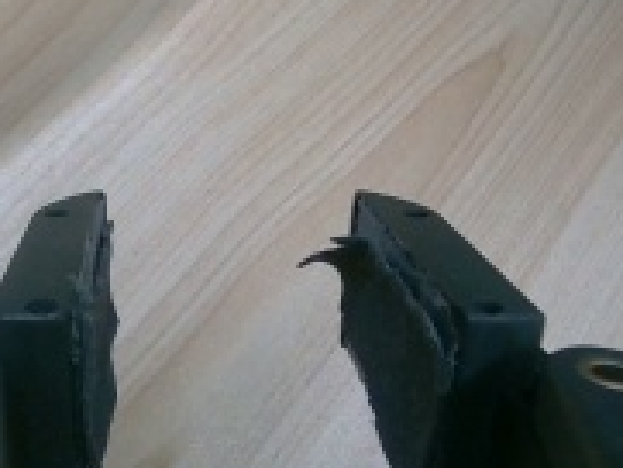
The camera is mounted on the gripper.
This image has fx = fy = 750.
Query: The wooden table located at (552, 77) vs point (366, 273): is the first one farther from the camera? Yes or no?
Result: Yes.
Query: I need to know which is nearer the camera, point (311, 32) or point (204, 235).
Result: Point (204, 235).
Query: camera to point (400, 135) distance pls
Result: About 194 mm.
Query: I want to know how far point (493, 98) is from the camera.
Result: About 208 mm.
Query: Find the depth of point (511, 67).
Result: About 215 mm.
Query: Give me the direct distance from the wooden table located at (552, 77) to point (204, 235).
Result: About 110 mm.
Query: What's the distance from my viewpoint to point (177, 294)?
Result: About 159 mm.
